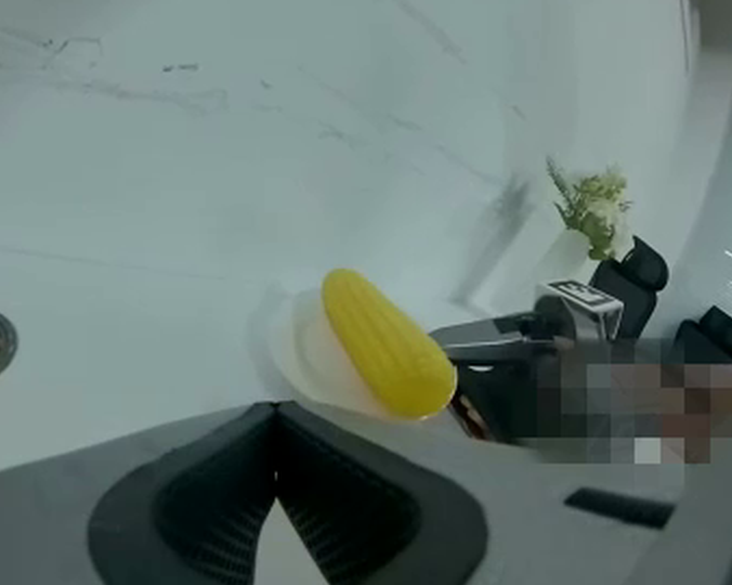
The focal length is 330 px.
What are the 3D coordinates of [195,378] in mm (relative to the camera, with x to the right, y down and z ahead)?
(-106, 59, 190)

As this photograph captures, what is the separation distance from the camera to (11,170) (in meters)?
0.137

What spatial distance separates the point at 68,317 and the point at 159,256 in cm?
10.7

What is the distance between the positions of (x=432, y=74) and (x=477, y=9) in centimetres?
11.0

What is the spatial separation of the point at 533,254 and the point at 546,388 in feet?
1.766

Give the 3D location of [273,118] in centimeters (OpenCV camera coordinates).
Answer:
(-7.3, -15.0, 24.8)

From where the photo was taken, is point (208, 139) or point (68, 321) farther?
point (208, 139)

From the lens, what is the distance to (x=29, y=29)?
9.7 cm

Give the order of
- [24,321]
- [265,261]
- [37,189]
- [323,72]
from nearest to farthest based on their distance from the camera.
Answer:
[24,321], [37,189], [323,72], [265,261]

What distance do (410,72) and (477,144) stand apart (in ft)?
0.537

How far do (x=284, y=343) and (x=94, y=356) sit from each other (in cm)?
15.0

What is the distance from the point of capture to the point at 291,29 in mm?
212

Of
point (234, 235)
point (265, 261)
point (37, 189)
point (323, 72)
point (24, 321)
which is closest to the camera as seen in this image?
point (24, 321)

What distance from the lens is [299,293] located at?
35.7 centimetres

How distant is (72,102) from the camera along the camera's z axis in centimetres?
14.4

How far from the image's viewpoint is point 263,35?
20.2 centimetres

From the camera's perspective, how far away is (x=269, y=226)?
308 mm

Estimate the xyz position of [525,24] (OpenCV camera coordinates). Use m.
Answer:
(0.245, -0.349, 0.367)

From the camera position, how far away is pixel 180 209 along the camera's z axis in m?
0.243

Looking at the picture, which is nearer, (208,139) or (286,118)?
(208,139)

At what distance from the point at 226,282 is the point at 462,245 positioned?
383 mm

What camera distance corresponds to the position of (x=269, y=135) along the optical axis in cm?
25.4

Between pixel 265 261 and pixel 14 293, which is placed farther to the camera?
pixel 265 261
